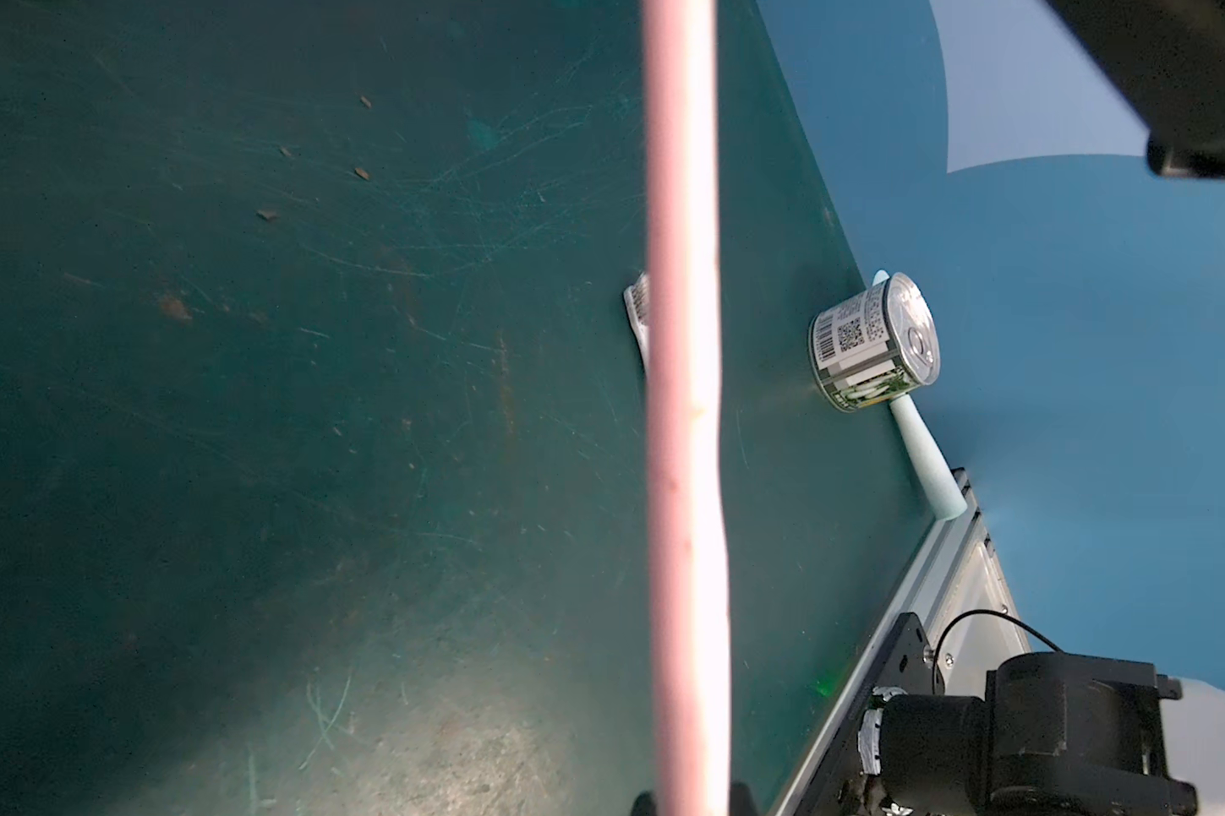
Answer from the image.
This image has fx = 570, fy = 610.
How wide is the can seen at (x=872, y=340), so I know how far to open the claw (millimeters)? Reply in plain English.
In reality, the can seen at (x=872, y=340) is 86 millimeters wide.
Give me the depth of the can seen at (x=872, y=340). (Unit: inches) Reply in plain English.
The estimated depth of the can seen at (x=872, y=340) from the camera is 14.6 inches.
